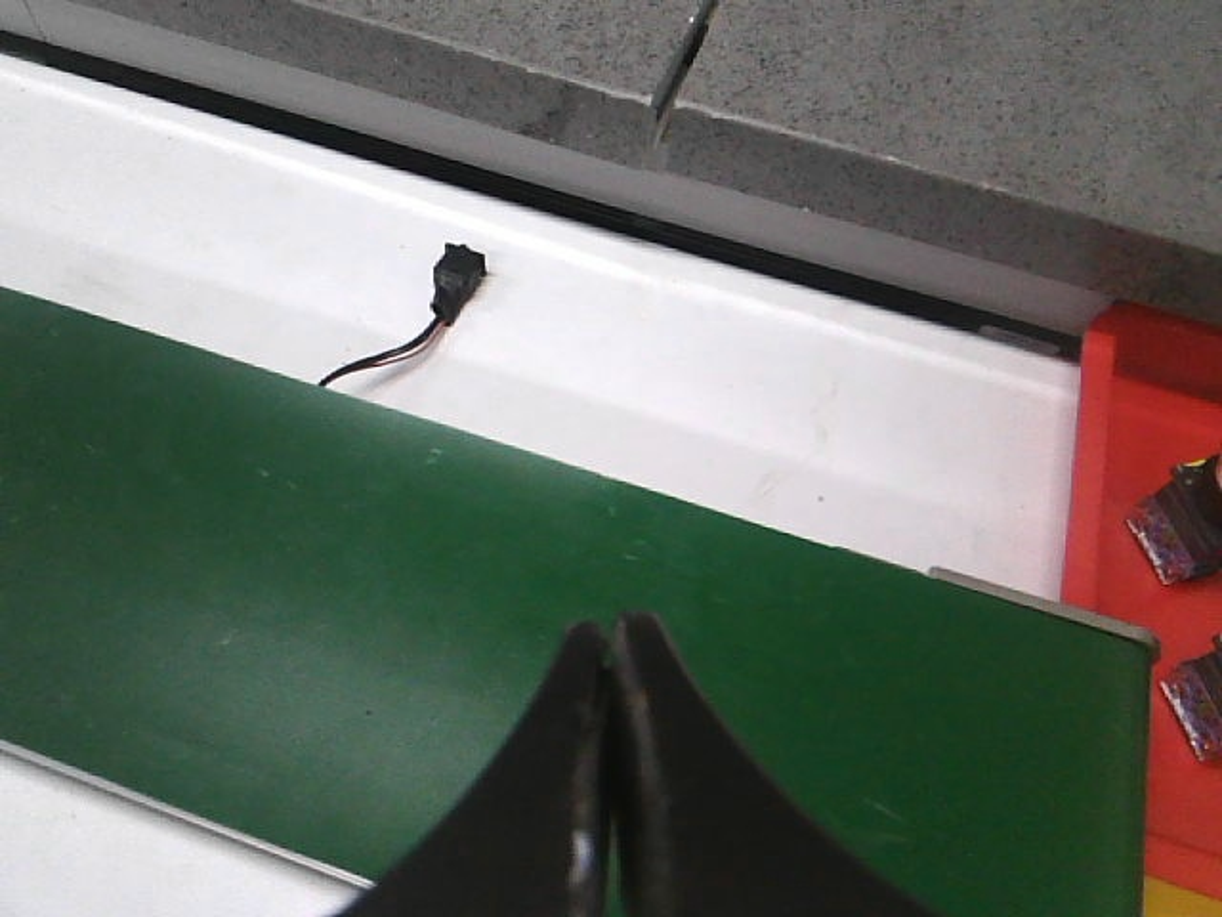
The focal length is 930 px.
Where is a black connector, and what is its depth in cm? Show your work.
Position in the image: (461, 272)
Opposite edges: (437, 316), (470, 249)
Size in the image = √((470 − 437)² + (316 − 249)²) = 75 px
Physical size ≈ 3.8 cm
Depth = focal length × physical size ÷ size in the image = 930 × 3.8 ÷ 75 = 47.1 cm
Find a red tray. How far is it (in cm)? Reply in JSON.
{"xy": [1152, 363], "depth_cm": 43.6}
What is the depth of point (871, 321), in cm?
46.0
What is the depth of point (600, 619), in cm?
30.7
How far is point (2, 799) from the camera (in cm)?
33.4
